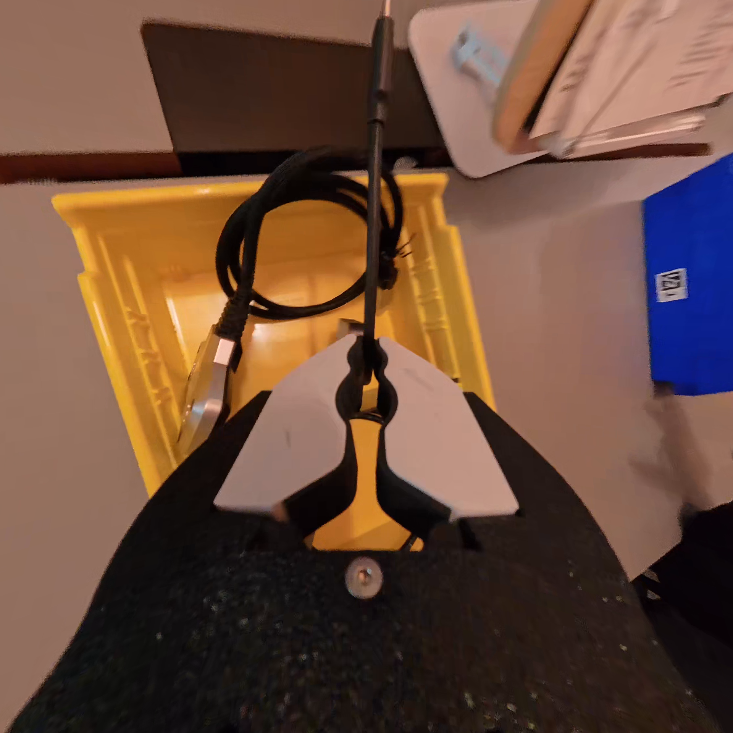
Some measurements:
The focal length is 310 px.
Input: Of pixel (713,654) and pixel (167,283), which lies nearer to the camera?
Output: Pixel (167,283)
Input: Of pixel (676,170) and pixel (451,105), which lies nearer to the camera?
Output: Pixel (451,105)
Input: Of pixel (312,463) and pixel (474,86), which lies nearer to the camera?
Output: Pixel (312,463)
